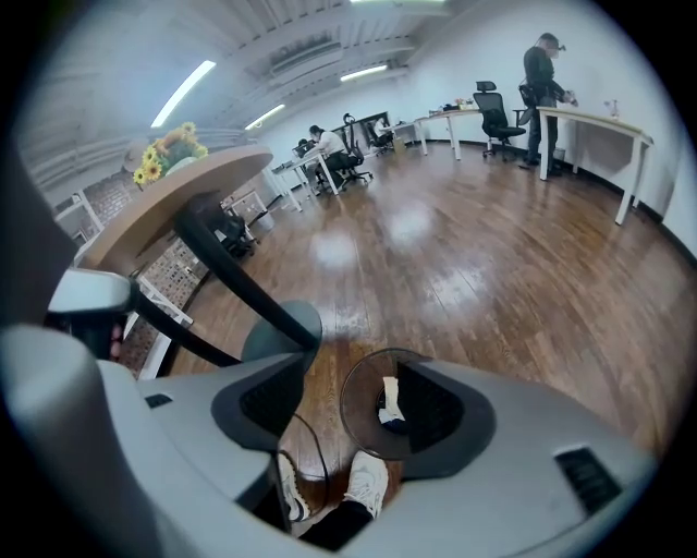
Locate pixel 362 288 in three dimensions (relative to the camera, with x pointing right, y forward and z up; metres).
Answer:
(0.074, 0.885, -0.061)

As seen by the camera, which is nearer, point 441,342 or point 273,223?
point 441,342

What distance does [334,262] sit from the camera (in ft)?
3.834

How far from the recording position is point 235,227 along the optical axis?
191.0 centimetres

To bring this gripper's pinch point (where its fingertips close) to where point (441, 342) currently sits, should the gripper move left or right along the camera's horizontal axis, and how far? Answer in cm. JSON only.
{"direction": "right", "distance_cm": 34.8}

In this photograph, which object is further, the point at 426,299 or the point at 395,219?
the point at 395,219

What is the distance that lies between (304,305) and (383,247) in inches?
24.62

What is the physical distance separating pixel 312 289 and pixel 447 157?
3128mm

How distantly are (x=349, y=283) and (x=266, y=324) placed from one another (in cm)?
59.5

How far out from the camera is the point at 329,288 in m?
0.988

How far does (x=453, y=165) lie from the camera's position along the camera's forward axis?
1.842 metres

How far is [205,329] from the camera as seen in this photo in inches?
49.79

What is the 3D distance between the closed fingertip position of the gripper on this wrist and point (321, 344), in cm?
68.5

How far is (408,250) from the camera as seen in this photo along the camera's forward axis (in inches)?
37.79

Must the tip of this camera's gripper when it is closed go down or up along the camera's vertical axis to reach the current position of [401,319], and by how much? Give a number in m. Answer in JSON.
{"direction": "down", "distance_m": 0.128}

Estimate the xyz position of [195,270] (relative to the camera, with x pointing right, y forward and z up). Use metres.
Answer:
(-2.585, 2.199, 0.106)

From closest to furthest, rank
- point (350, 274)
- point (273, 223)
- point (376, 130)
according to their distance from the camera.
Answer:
point (350, 274) < point (273, 223) < point (376, 130)

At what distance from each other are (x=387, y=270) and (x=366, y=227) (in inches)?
23.97

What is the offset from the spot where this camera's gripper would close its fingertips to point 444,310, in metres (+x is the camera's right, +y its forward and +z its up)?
(0.403, 0.509, -0.082)

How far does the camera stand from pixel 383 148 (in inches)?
190.41

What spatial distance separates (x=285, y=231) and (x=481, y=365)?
94.83 inches

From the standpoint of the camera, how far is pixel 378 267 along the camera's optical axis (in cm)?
95.1

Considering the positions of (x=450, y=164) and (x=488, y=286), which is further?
(x=450, y=164)

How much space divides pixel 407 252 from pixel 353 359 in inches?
26.28

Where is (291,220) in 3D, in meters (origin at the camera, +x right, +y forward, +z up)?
(-0.928, 2.525, 0.916)

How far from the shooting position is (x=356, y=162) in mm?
2383

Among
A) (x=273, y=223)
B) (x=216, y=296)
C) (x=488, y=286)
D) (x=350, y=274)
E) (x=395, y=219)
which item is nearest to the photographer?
(x=488, y=286)
